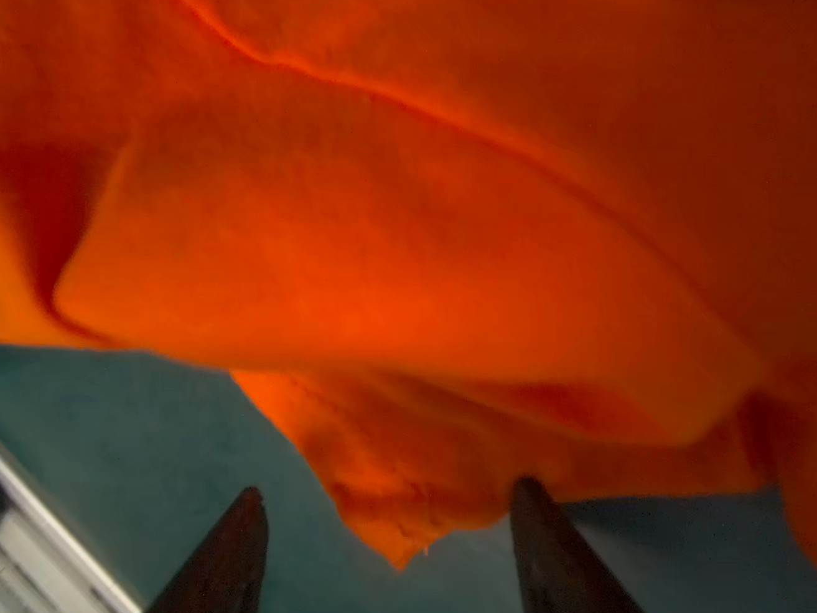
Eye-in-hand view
Operator: How far left or right of the fingertips is the orange t-shirt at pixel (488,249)? No need to be exact.
Robot: About 19 millimetres right.
Operator: In the image, to point at the orange t-shirt, up or down for the end effector?
Robot: Camera frame says up.
Operator: Where along the depth axis is the orange t-shirt, counting from the camera? No need to be exact.
Robot: The camera is 69 millimetres from the orange t-shirt.
